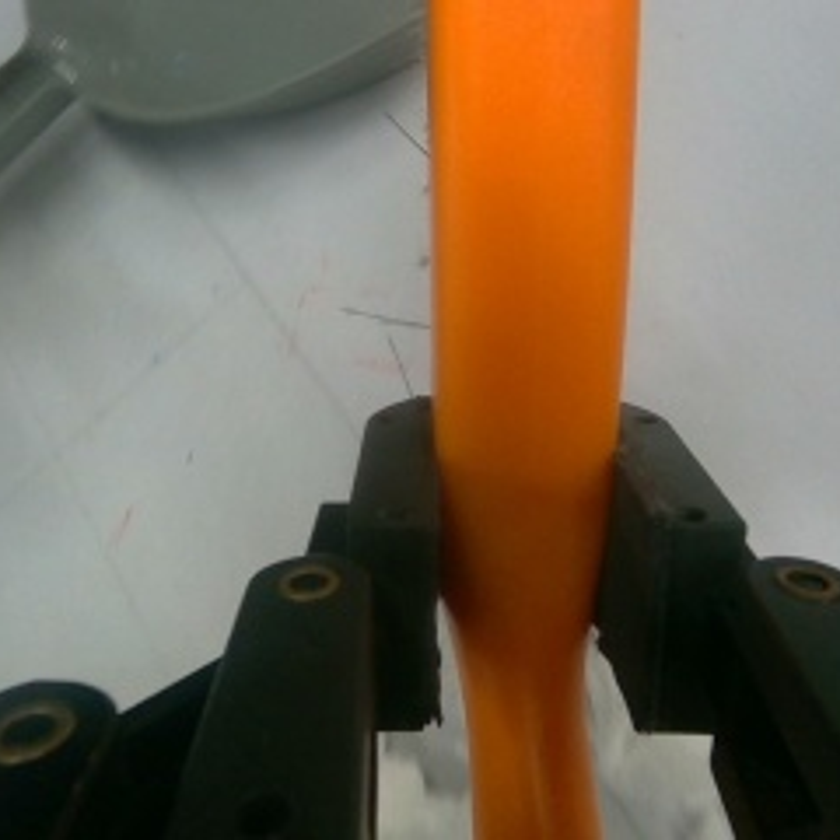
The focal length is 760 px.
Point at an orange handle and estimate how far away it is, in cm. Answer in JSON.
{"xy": [530, 57], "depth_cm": 7.8}
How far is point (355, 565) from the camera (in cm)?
7.6
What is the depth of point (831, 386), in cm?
19.0
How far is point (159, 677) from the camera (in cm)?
23.2
